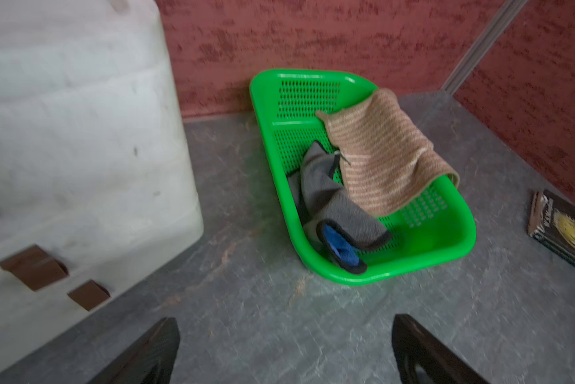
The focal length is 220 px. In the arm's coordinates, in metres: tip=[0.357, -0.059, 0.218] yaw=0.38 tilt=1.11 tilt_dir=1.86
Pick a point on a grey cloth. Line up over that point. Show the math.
Grey cloth: pixel (319, 184)
Spot straight below the gripper: (254, 356)
Gap right in the image ~ 0.087 m
Gap up in the image ~ 0.217 m
Image right, in the arm's axes = (cos(yaw), sin(yaw)) = (cos(0.38), sin(0.38)) = (0.929, 0.371)
Image up, in the arm's axes = (-sin(yaw), cos(yaw)) = (-0.371, 0.929)
Move = gap right * image right + gap up * image up = 0.087 * (0.929, 0.371) + 0.217 * (-0.371, 0.929) = (0.000, 0.234) m
Target = tip + move = (0.357, -0.059) + (0.000, 0.234) = (0.357, 0.175) m
Distance to move = sqrt(0.000**2 + 0.234**2) = 0.234 m
Lined up to begin with (within 0.02 m)? 0.234 >= 0.02, so no
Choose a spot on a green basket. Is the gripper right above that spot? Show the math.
Green basket: pixel (433, 230)
Spot straight below the gripper: (254, 356)
Gap right in the image ~ 0.255 m
Gap up in the image ~ 0.149 m
Image right, in the arm's axes = (cos(yaw), sin(yaw)) = (cos(0.38), sin(0.38)) = (0.929, 0.371)
Image up, in the arm's axes = (-sin(yaw), cos(yaw)) = (-0.371, 0.929)
Move = gap right * image right + gap up * image up = 0.255 * (0.929, 0.371) + 0.149 * (-0.371, 0.929) = (0.182, 0.233) m
Target = tip + move = (0.357, -0.059) + (0.182, 0.233) = (0.539, 0.174) m
Distance to move = sqrt(0.182**2 + 0.233**2) = 0.296 m
Lined up (within 0.02 m)? 0.296 >= 0.02, so no
